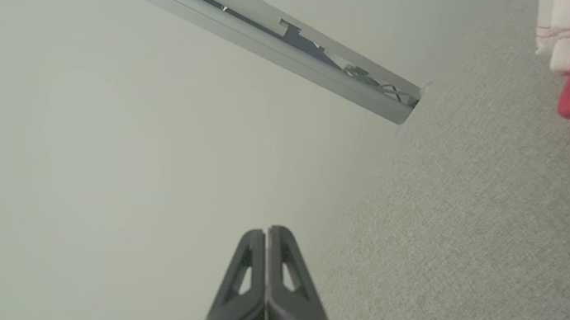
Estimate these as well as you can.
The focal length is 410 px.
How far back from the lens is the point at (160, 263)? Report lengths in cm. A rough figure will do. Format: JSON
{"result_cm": 85}

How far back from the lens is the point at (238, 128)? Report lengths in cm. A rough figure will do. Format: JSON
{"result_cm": 74}

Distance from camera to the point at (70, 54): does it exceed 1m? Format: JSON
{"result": false}

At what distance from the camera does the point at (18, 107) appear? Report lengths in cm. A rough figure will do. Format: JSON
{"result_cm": 71}

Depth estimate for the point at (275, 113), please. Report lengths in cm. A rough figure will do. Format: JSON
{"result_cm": 73}

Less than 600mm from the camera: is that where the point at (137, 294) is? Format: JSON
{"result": false}

